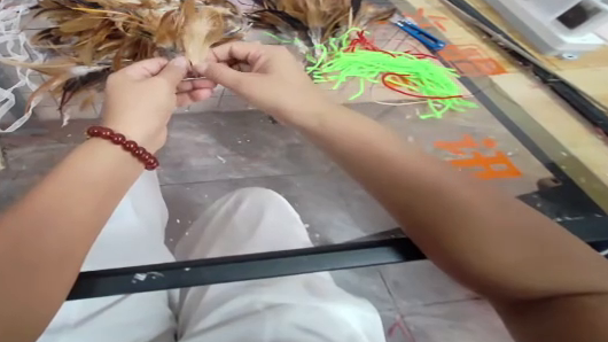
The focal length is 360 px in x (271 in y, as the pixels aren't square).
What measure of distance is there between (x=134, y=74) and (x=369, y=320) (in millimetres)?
473

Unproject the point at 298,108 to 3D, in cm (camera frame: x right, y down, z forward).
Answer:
(-0.2, -6.0, 28.5)

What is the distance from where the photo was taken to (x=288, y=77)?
0.927 ft

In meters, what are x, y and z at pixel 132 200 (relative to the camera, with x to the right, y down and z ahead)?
(-0.208, 0.058, 0.450)

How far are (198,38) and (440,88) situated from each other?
0.277 meters

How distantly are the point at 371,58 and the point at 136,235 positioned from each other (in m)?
0.389

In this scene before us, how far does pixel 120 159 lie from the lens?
0.232 m

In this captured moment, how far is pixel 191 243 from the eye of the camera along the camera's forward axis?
0.580 m

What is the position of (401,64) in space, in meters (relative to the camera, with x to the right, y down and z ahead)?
(0.109, -0.155, 0.432)

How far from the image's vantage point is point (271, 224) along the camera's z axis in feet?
1.935

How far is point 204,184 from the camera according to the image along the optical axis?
1.121m

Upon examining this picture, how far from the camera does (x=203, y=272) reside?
0.283 metres

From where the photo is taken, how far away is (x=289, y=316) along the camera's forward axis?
468mm

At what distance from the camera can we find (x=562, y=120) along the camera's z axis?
0.484 m

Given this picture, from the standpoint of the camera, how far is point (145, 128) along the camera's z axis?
9.50 inches

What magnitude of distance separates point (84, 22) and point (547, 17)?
22.55 inches

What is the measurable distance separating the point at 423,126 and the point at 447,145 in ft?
0.389
